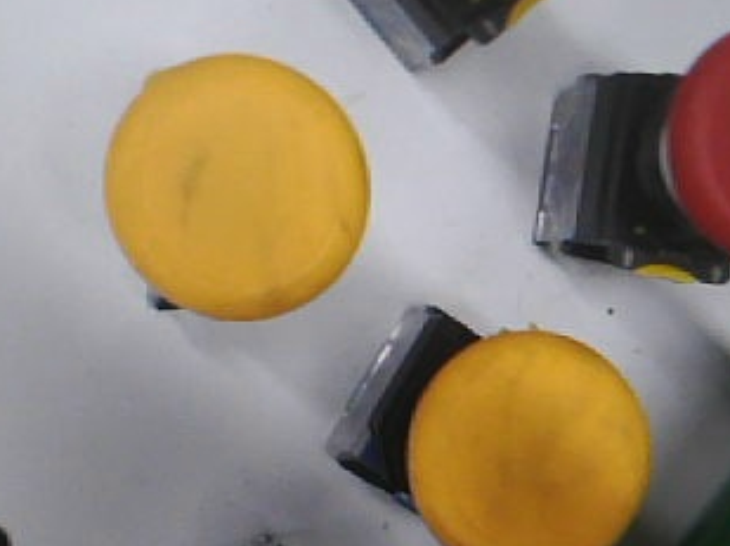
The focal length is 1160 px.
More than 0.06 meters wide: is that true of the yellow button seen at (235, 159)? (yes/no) No.
